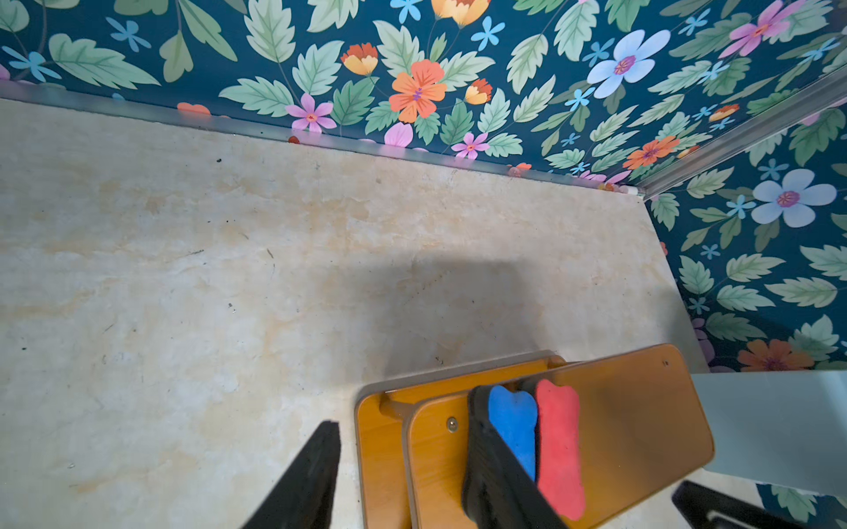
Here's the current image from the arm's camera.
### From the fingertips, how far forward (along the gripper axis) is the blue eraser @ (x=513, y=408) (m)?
0.061 m.

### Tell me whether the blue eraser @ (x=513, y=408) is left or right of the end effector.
Right.

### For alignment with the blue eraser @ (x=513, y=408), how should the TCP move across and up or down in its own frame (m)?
0.063 m to the right; 0.065 m down.

